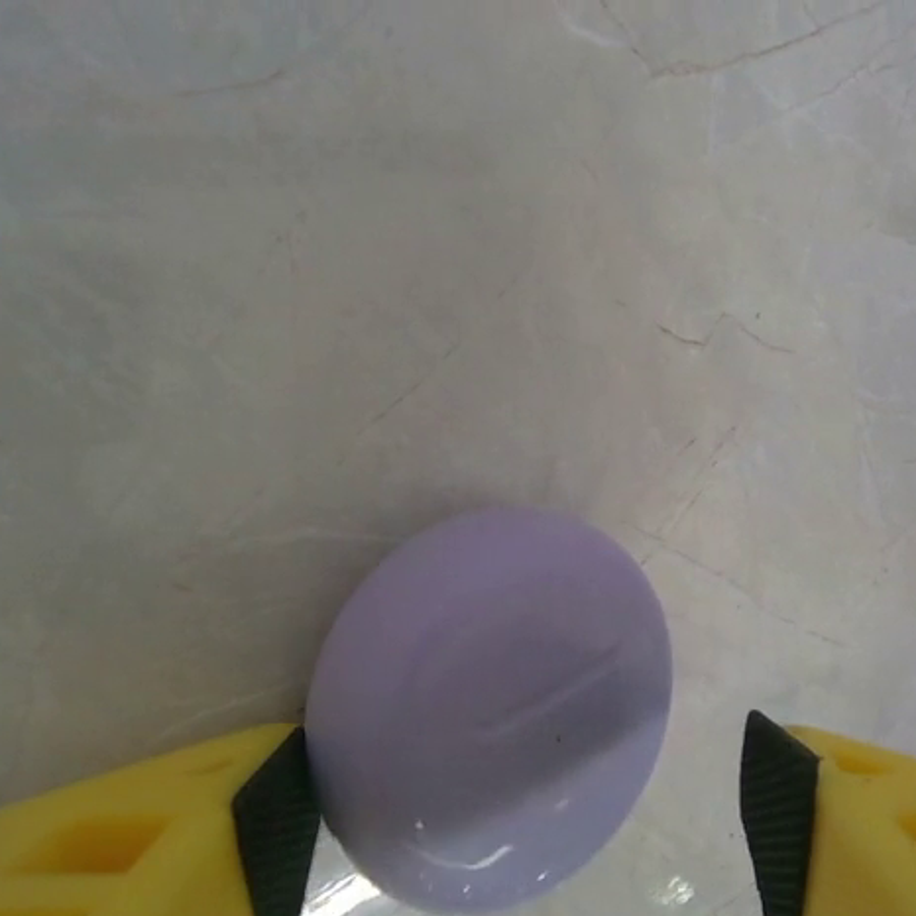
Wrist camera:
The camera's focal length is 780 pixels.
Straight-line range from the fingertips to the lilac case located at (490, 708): 1.5 cm.
